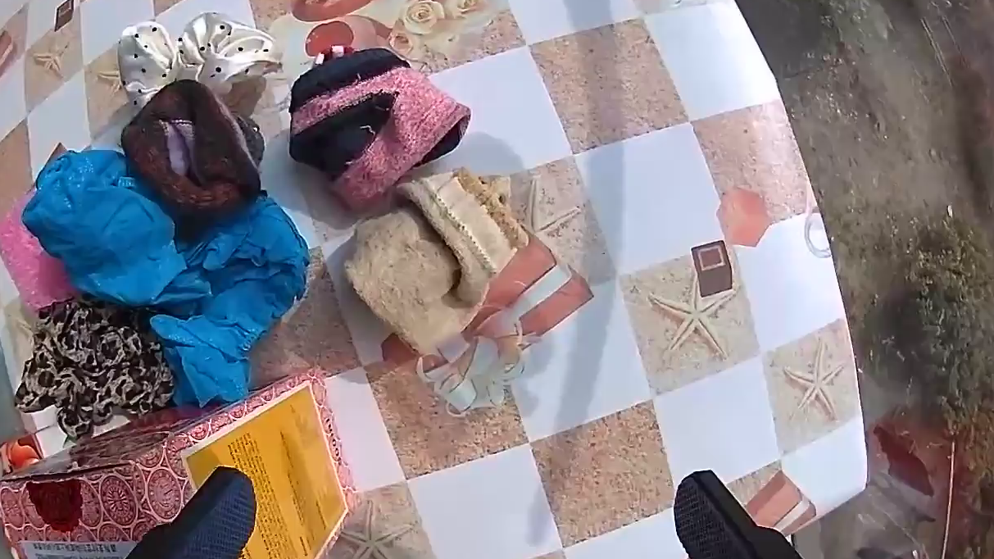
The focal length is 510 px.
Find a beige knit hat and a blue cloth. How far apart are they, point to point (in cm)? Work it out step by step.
Beige knit hat: at (423, 264), depth ≈ 19.2 cm
Blue cloth: at (222, 286), depth ≈ 21.9 cm
Difference across the image ≈ 9.8 cm
Depth difference = 21.9 - 19.2 = 2.7 cm
Distance = √(difference across the image² + depth difference²) = √(9.8² + 2.7²) = 10.2 cm
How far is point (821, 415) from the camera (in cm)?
23.2
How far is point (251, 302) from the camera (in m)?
0.215
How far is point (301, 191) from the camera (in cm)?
23.9
